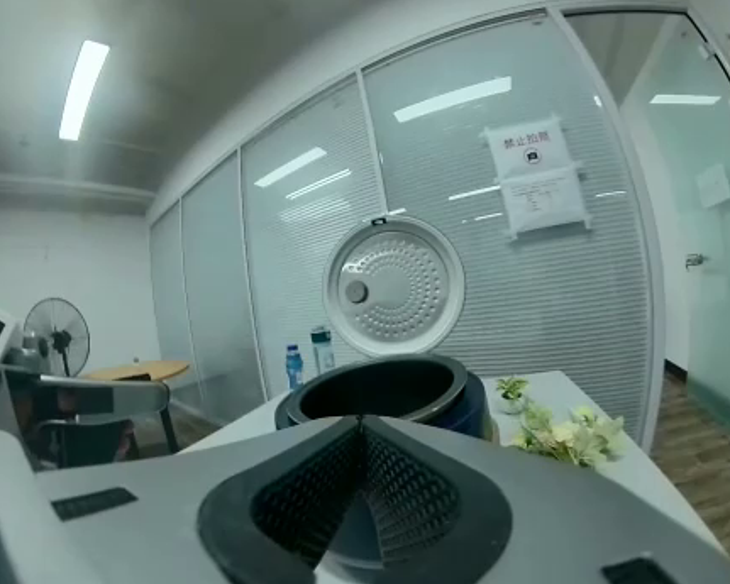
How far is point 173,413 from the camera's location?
245.0cm

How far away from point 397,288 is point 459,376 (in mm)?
215

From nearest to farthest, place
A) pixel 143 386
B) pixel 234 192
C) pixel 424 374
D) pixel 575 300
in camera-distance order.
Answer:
pixel 143 386 → pixel 424 374 → pixel 575 300 → pixel 234 192

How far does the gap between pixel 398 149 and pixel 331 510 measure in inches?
52.51

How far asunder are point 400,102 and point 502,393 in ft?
4.412

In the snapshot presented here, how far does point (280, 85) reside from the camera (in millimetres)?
1496

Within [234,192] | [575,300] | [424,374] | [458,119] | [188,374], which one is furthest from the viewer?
[188,374]

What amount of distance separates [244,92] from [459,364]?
247.8cm

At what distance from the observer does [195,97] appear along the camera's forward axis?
2.002 m

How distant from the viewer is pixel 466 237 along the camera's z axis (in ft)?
3.417

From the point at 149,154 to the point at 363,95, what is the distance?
2836 millimetres

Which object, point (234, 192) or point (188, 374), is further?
point (188, 374)

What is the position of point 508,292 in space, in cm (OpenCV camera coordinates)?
(59.3, 0.1, 97.7)

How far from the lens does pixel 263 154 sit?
160.6 cm

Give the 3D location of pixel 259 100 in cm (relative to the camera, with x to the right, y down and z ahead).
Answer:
(-79.5, -146.1, 159.4)

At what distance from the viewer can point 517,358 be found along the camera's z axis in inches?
38.19

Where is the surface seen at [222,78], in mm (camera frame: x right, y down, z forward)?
(-1339, -2026, 1804)

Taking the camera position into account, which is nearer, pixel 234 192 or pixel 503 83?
pixel 503 83

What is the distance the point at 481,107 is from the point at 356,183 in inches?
27.79

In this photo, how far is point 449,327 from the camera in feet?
1.392

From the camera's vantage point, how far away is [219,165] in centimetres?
187.0

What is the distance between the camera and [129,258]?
2.510 metres

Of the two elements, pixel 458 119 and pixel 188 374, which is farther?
pixel 188 374
